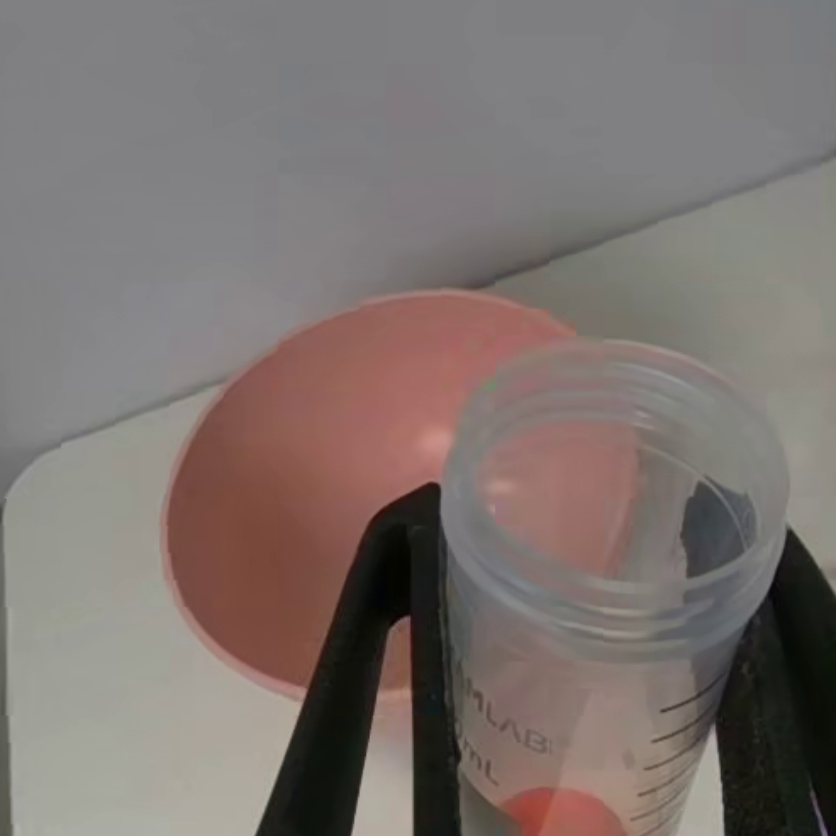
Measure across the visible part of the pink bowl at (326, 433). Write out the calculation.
True size ~ 13.9 cm
Edge pixels: (195, 630), (450, 291)
Apparent size = sqrt((450 - 195)**2 + (630 - 291)**2) = 424 px
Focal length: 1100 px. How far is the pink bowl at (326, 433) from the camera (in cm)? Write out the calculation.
Depth = focal length * true size / apparent size = 1100 * 13.9 / 424 = 36.1 cm
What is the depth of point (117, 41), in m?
0.342
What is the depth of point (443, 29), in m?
0.367
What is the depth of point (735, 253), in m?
0.449
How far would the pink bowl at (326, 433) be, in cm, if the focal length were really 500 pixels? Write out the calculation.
Depth = focal length * true size / apparent size = 500 * 13.9 / 424 = 16.4 cm
